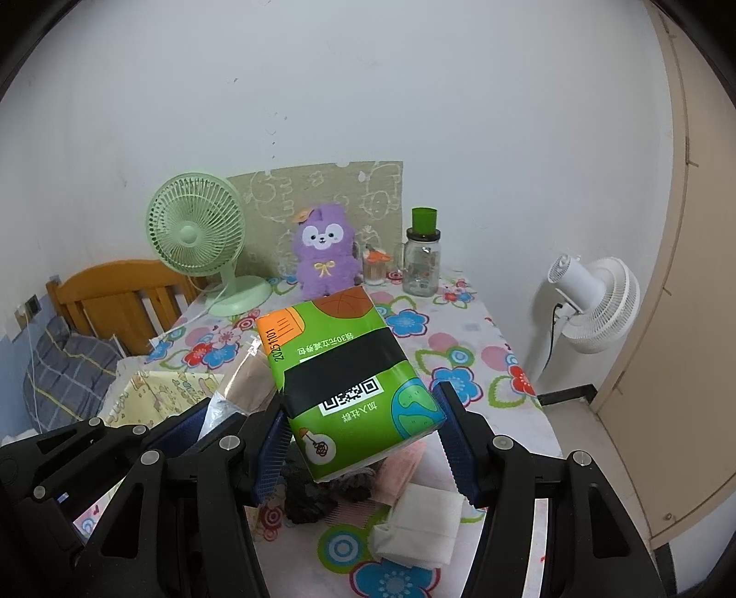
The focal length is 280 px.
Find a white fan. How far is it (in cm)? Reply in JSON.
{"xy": [601, 293], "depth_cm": 55.7}
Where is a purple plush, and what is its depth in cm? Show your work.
Location: (328, 268)
Edges: (297, 256), (352, 245)
Size in the image = sqrt((352 - 297)^2 + (256 - 245)^2) = 56 px
True size ≈ 12.5 cm
Distance from the camera = focal length * true size / size in the image = 280 * 12.5 / 56 = 62.5 cm
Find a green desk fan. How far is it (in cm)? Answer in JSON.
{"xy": [195, 219], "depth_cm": 42.7}
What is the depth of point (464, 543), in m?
0.207
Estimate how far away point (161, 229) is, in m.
0.426
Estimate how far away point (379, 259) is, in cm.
61.6
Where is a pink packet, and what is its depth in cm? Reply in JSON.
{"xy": [397, 470], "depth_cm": 27.6}
